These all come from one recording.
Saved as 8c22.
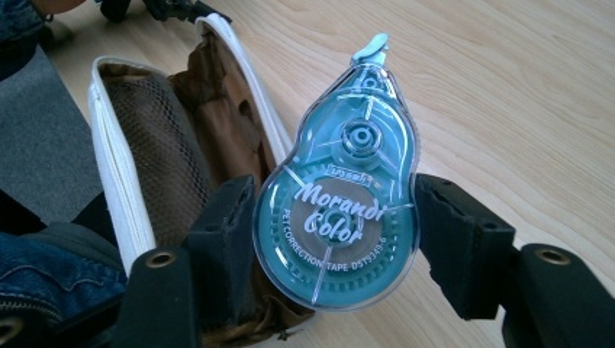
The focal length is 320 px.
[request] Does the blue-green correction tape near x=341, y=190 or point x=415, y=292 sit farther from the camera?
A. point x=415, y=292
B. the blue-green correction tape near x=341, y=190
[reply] A. point x=415, y=292
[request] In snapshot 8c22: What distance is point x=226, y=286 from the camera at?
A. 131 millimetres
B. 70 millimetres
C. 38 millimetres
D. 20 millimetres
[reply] B. 70 millimetres
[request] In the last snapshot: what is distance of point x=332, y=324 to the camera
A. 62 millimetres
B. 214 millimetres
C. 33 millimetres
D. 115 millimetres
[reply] B. 214 millimetres
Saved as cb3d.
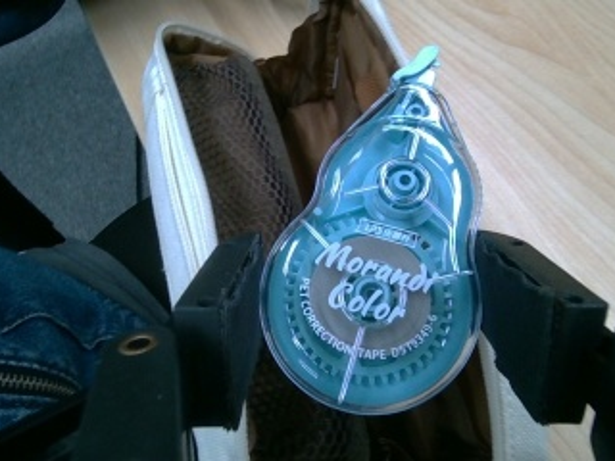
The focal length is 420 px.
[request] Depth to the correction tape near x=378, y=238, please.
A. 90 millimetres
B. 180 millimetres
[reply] A. 90 millimetres
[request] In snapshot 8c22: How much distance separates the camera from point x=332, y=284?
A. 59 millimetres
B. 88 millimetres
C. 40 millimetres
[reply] B. 88 millimetres
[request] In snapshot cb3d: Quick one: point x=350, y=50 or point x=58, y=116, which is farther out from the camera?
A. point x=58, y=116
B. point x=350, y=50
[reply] A. point x=58, y=116
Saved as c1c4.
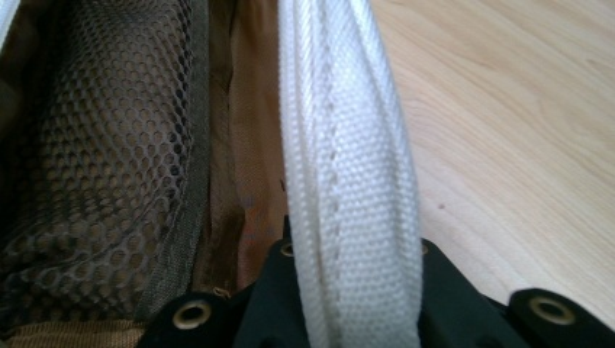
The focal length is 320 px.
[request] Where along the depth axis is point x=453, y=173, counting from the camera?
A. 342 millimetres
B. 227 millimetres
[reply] B. 227 millimetres
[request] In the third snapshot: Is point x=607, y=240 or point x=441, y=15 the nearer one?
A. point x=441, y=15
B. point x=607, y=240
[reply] B. point x=607, y=240
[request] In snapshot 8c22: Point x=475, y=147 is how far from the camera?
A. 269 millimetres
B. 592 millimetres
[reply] A. 269 millimetres
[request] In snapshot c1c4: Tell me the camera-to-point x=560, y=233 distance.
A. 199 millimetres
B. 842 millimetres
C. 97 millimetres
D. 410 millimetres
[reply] A. 199 millimetres
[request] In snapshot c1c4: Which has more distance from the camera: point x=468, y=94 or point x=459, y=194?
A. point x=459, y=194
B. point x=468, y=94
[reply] B. point x=468, y=94
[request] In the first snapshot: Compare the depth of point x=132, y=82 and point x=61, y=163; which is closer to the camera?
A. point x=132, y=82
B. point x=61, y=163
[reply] A. point x=132, y=82
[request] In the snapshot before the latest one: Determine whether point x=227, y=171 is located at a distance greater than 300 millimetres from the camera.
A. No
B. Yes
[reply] A. No
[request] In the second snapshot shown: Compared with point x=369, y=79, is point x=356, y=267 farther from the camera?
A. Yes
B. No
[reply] B. No
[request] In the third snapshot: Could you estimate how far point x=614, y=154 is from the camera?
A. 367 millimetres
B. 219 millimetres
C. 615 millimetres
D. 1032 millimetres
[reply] B. 219 millimetres
